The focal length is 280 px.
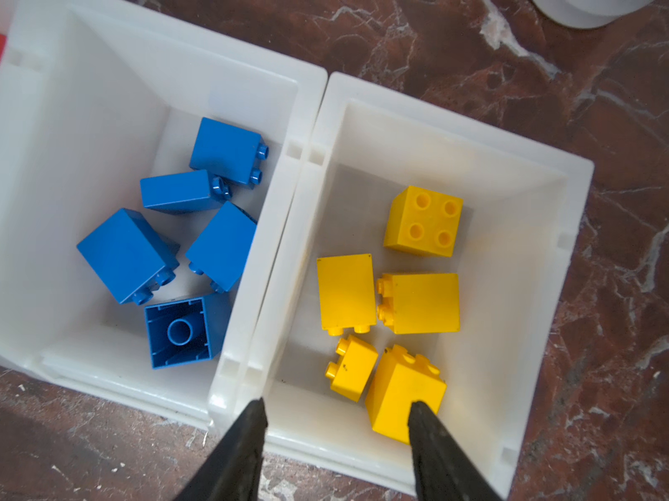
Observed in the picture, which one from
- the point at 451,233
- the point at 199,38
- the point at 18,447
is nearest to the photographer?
the point at 199,38

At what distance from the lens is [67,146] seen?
133 mm

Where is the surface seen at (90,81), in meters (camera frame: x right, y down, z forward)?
(-0.116, -0.075, 0.134)

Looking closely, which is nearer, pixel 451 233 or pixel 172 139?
pixel 451 233

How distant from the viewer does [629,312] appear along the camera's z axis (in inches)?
7.97

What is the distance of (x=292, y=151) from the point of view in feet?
0.391

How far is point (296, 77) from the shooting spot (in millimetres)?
120

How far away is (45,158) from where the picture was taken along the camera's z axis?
0.124 metres

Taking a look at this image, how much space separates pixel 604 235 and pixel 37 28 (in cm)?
33.7

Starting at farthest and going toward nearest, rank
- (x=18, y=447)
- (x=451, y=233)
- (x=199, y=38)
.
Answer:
1. (x=18, y=447)
2. (x=451, y=233)
3. (x=199, y=38)

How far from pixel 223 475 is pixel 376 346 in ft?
0.465

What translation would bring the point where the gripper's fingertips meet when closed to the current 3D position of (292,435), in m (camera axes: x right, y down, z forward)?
(-0.021, 0.040, 0.055)

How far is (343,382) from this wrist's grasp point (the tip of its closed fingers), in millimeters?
89

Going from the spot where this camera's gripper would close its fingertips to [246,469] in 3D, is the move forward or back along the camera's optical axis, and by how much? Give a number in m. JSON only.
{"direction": "back", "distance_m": 0.019}

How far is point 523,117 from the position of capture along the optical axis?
20.4 cm

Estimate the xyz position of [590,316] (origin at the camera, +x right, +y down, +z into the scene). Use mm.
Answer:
(182, 44, 202)

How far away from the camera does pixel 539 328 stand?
121 mm

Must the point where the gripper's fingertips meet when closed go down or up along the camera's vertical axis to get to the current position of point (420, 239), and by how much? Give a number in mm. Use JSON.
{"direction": "up", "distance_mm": 56}

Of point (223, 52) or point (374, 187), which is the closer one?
point (223, 52)

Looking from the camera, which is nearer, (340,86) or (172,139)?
(340,86)

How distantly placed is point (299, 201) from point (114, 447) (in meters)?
0.210

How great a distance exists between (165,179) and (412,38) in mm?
189

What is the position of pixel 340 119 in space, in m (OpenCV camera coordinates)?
(0.002, -0.052, 0.119)

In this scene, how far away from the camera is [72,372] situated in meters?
0.148

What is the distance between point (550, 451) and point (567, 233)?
0.546ft

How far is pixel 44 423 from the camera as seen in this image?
190 millimetres

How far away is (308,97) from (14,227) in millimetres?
135
